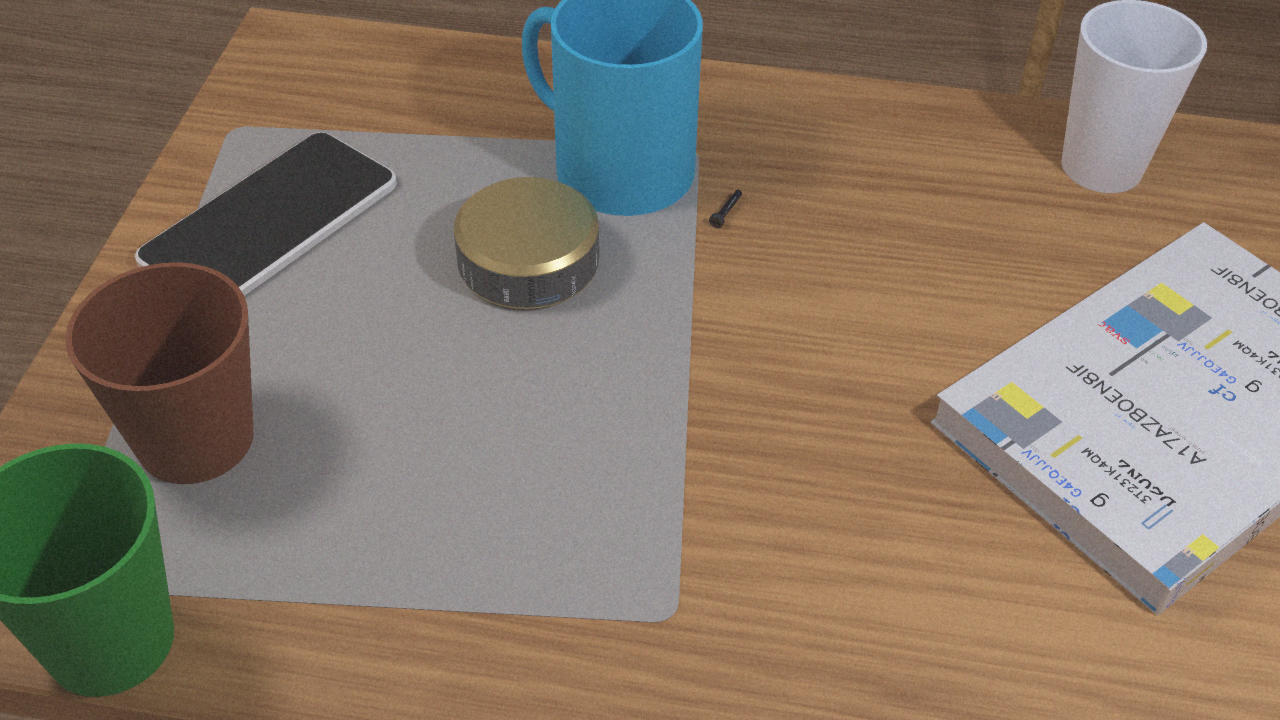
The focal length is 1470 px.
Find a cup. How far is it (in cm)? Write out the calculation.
Position in the image: (70, 546)
Endpoints: (60, 445), (98, 696)
Size in pixels = sqrt((98 - 60)**2 + (696 - 445)**2) = 254 px
Physical size ~ 11.9 cm
Distance from the camera = focal length * physical size / size in pixels = 1470 * 11.9 / 254 = 68.9 cm
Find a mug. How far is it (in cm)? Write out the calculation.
Position in the image: (618, 107)
Endpoints: (550, 108), (697, 108)
Size in pixels = 697 - 550 = 147 px
Physical size ~ 8.9 cm
Distance from the camera = focal length * physical size / size in pixels = 1470 * 8.9 / 147 = 89.0 cm
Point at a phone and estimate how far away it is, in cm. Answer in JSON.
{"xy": [275, 212], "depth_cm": 90.1}
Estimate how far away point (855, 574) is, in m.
0.738
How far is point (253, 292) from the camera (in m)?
0.866
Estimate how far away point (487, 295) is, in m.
0.854
